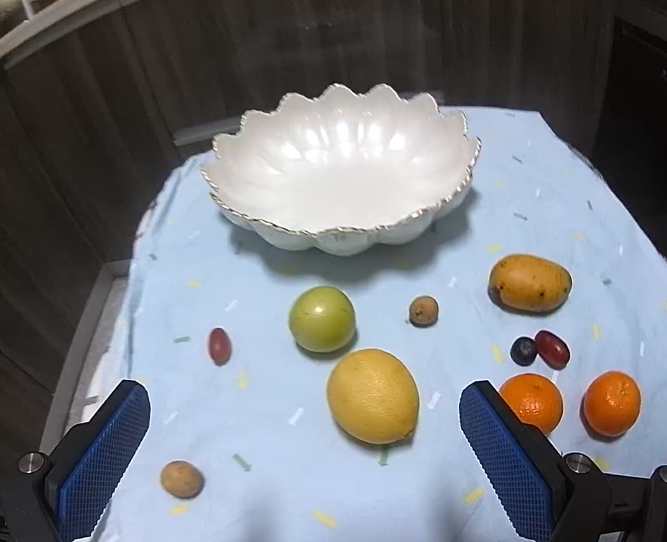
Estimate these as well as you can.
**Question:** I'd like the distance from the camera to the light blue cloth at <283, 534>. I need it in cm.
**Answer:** 19.1 cm.

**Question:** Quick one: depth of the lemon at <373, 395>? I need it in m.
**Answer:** 0.205 m.

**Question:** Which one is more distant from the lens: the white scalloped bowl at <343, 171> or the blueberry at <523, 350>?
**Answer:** The white scalloped bowl.

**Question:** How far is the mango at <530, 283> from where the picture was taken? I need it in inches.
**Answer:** 10.5 in.

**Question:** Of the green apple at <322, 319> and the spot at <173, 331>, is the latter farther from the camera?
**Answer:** Yes.

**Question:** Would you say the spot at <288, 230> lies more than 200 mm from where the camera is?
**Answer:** Yes.

